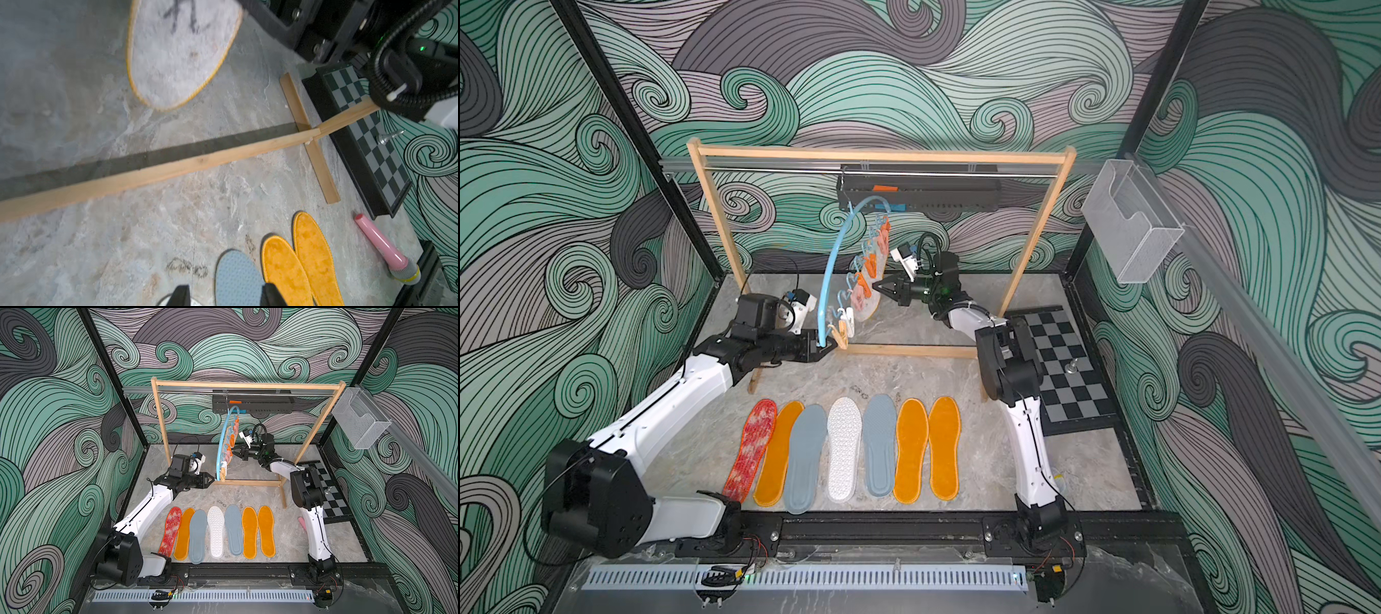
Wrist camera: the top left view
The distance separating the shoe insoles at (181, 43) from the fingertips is 16 cm.
